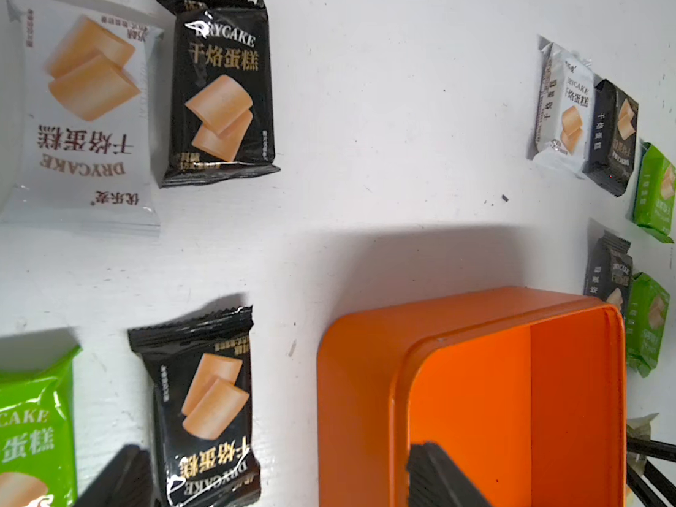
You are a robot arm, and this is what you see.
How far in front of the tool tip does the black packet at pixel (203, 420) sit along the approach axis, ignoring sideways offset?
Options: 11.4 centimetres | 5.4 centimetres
5.4 centimetres
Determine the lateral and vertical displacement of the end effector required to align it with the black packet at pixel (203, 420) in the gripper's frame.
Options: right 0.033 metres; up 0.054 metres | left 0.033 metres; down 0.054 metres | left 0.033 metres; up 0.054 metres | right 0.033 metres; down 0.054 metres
left 0.033 metres; down 0.054 metres
